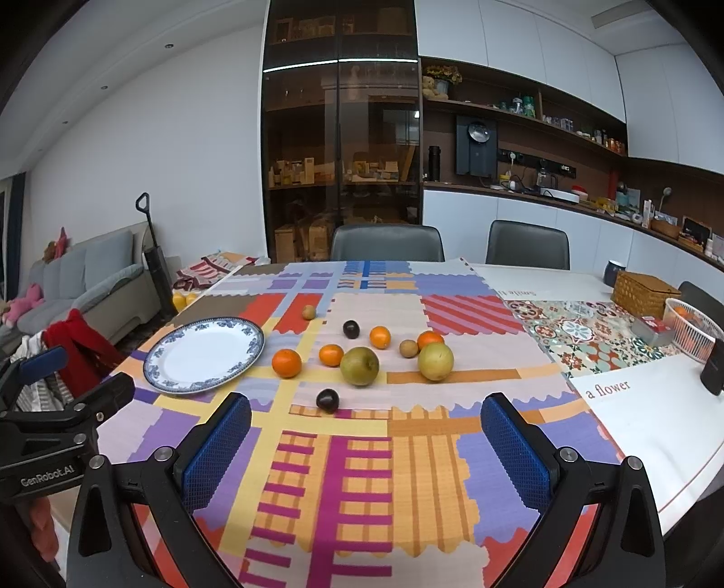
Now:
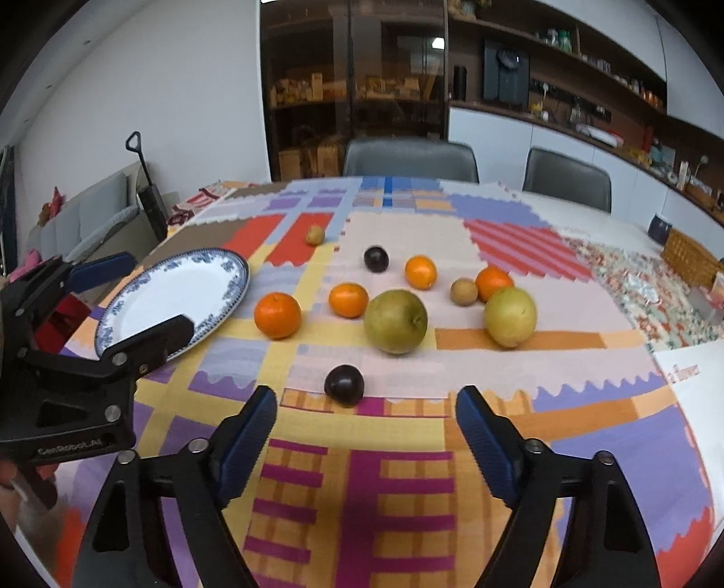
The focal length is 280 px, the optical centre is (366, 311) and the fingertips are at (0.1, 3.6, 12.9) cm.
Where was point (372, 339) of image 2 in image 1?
[345, 377]
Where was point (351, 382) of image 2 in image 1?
[331, 398]
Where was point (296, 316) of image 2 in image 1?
[299, 364]
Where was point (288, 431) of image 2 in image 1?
[293, 426]
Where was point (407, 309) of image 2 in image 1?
[364, 357]
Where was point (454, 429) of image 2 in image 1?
[393, 425]
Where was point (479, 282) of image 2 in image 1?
[419, 342]
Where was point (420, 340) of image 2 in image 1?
[374, 377]
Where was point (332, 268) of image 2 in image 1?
[321, 336]
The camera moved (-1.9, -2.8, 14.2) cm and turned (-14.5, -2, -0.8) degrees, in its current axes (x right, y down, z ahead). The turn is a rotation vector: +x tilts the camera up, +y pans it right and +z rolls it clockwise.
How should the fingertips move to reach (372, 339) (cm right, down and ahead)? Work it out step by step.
In image 1: (345, 377)
Lens distortion: small
Corrected for the turn = (345, 377) rotated by (14.5, 2, 0.8) degrees = (355, 305)
Shift in y = 305 - 339 = -34 px
Pixels from centre = 305 - 311 = -6 px
Depth = (focal length * move down - pixels from centre * move ahead) / shift = (280 * (-2.8) - (-6) * 14.2) / (-34) = (-784 - (-85.2)) / (-34) = -698.8 / (-34) = 20.6 cm
Right of the camera = (x - centre x) * depth / focal length = (372 - 366) * 20.6 / 280 = 0.4 cm
Down from the camera = (y - centre y) * depth / focal length = (339 - 311) * 20.6 / 280 = 2.1 cm
Offset = (right, down, depth) - fingertips = (0.4, 2.1, 20.6) - (0.1, 3.6, 12.9) = (0.3, -1.5, 7.7) cm
Would closing now pinch that exact spot? no
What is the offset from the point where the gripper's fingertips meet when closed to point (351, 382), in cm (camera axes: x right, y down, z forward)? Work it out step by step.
In image 1: (331, 398)
Lens distortion: small
Corrected for the turn = (331, 398) rotated by (14.5, 2, 0.8) degrees = (342, 324)
Shift in y = 324 - 382 = -58 px
Pixels from centre = 324 - 311 = 13 px
Depth = (focal length * move down - pixels from centre * move ahead) / shift = (280 * (-2.8) - 13 * 14.2) / (-58) = (-784 - 184.6) / (-58) = -968.6 / (-58) = 16.7 cm
Right of the camera = (x - centre x) * depth / focal length = (351 - 366) * 16.7 / 280 = -0.9 cm
Down from the camera = (y - centre y) * depth / focal length = (382 - 311) * 16.7 / 280 = 4.2 cm
Offset = (right, down, depth) - fingertips = (-0.9, 4.2, 16.7) - (0.1, 3.6, 12.9) = (-1.0, 0.6, 3.8) cm
Would closing now pinch that exact spot? no
